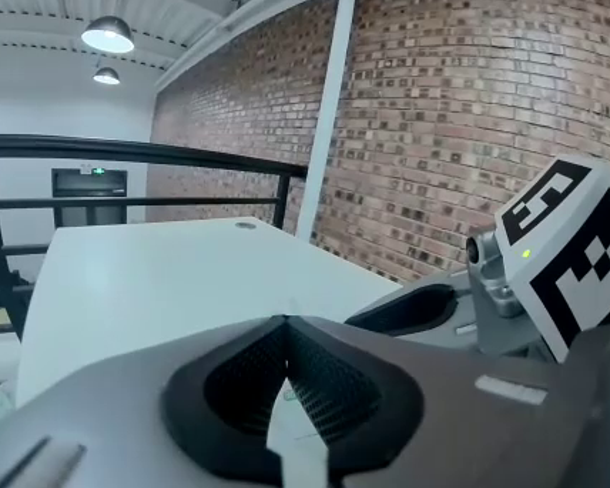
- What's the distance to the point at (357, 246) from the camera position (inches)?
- approx. 49 in
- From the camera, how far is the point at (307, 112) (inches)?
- approx. 52 in
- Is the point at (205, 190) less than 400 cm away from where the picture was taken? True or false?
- true
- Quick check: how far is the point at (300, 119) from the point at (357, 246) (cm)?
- approx. 95 cm
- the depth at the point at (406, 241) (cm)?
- approx. 105 cm
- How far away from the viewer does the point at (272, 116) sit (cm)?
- approx. 151 cm
